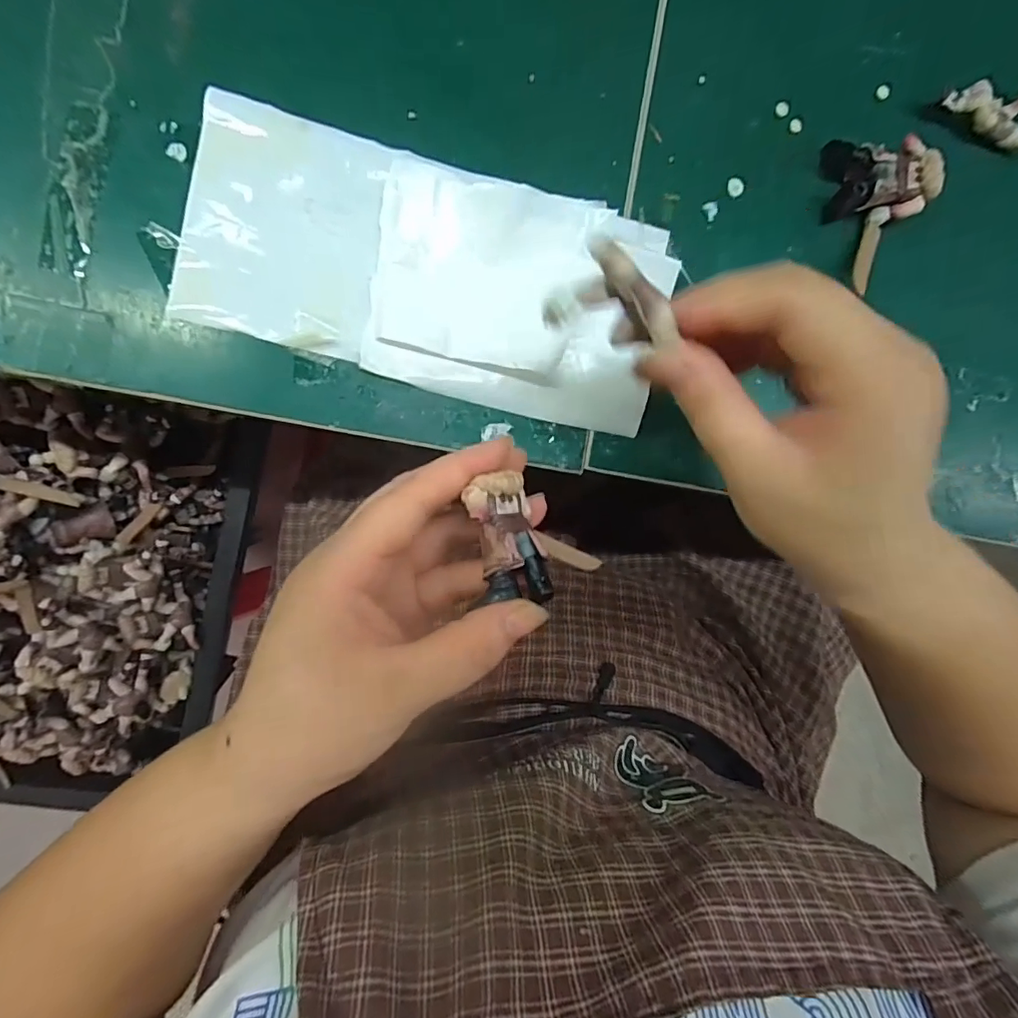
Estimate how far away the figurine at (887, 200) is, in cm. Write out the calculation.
Edge pixels: (864, 143), (864, 296)
Physical size ≈ 7.8 cm
Size in the image = 296 - 143 = 153 px
Focal length ≈ 510 px
Distance = focal length × physical size / size in the image = 510 × 7.8 / 153 = 26.0 cm
